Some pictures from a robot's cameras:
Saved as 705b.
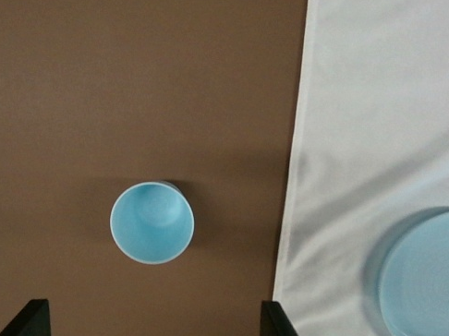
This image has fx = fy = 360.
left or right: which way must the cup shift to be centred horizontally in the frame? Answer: right
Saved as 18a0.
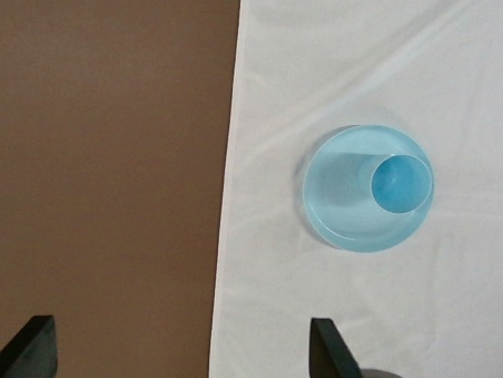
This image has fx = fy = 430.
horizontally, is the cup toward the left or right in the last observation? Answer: right
